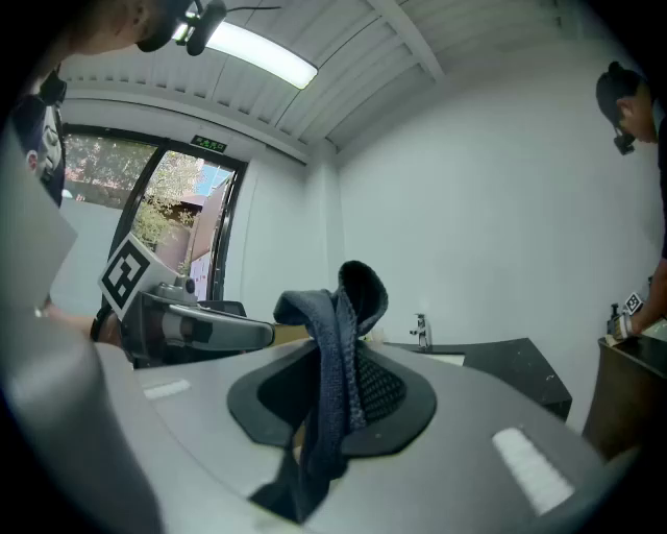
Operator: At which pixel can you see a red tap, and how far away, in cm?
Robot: I can't tell, because I don't see any red tap.
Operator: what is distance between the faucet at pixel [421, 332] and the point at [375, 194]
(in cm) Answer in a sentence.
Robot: A straight line from the faucet at pixel [421, 332] to the point at [375, 194] would be 98.8 cm long.
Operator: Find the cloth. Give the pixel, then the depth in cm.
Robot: [337, 365], 8.6 cm
